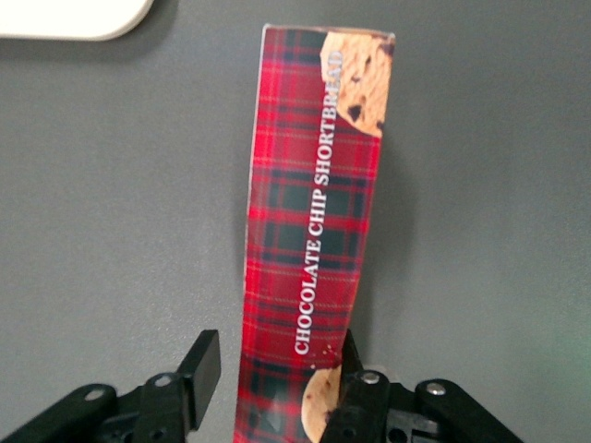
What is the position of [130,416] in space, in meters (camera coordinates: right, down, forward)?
(-0.046, 0.053, 0.099)

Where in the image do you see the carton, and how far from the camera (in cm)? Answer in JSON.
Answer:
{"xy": [277, 356], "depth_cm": 11.4}

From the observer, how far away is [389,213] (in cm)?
19.2

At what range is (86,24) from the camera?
0.577 ft

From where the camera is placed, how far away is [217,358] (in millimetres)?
160

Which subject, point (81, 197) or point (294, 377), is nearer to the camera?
point (294, 377)

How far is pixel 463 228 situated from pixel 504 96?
0.071 m

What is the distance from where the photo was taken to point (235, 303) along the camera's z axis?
198mm

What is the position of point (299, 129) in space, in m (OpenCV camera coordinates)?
(0.000, -0.029, 0.109)

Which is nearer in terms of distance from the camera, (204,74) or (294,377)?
(294,377)

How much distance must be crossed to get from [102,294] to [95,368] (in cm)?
4.4

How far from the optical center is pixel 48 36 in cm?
17.8

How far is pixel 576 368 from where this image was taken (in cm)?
20.4

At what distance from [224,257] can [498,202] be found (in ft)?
0.494

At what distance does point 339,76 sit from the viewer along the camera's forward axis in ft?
0.352

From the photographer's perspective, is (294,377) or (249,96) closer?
(294,377)

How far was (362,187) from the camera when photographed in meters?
0.111

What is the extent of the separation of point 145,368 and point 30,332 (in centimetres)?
6.6

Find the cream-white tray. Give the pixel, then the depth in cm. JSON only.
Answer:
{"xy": [74, 18], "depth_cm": 17.6}
